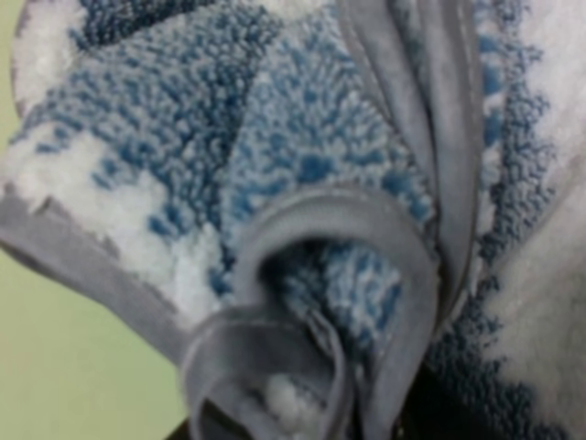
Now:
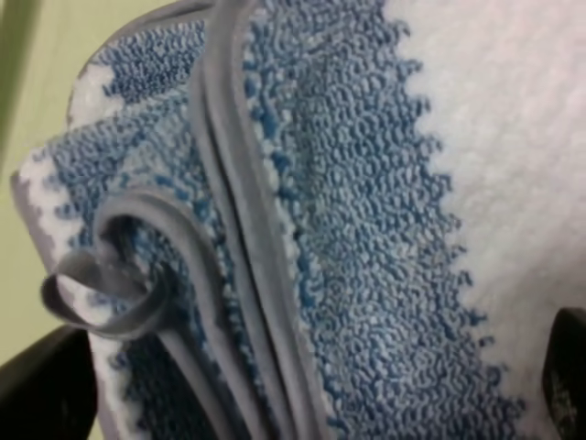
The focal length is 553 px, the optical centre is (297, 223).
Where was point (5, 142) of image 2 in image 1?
out of view
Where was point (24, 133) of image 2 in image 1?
out of view
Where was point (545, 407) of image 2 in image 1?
on the gripper
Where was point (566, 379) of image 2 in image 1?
on the gripper
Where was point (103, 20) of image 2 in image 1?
out of view
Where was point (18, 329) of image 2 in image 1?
out of view
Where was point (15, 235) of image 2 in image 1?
out of view
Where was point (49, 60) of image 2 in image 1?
out of view
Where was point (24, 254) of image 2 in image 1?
out of view
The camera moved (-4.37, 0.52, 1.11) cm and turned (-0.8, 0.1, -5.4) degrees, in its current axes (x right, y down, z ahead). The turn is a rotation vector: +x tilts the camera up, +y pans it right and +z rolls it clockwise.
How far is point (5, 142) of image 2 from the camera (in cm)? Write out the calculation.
Same point in image 1: out of view, so can't triangulate
Depth by eye ≈ 18.8 cm
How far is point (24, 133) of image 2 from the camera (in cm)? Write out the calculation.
Same point in image 1: out of view, so can't triangulate
Depth by eye ≈ 18.9 cm
